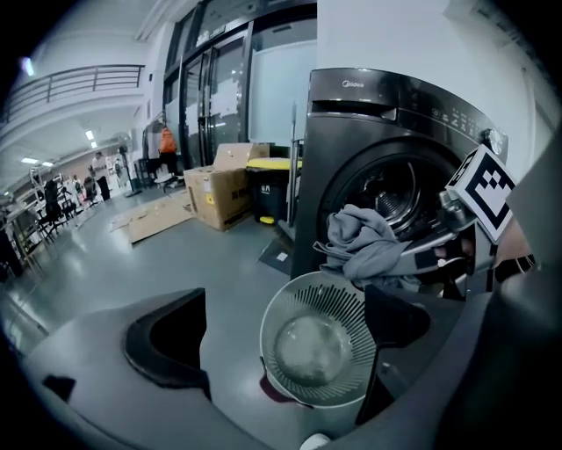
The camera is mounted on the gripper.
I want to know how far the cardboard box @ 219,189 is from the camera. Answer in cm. 91.4 centimeters
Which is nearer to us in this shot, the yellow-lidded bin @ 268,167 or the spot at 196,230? the yellow-lidded bin @ 268,167
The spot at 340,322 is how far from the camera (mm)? 446 millimeters
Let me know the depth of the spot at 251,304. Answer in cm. 56.7 centimeters
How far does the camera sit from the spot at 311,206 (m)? 0.372 meters
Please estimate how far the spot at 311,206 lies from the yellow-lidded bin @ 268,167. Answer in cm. 64.0 centimeters
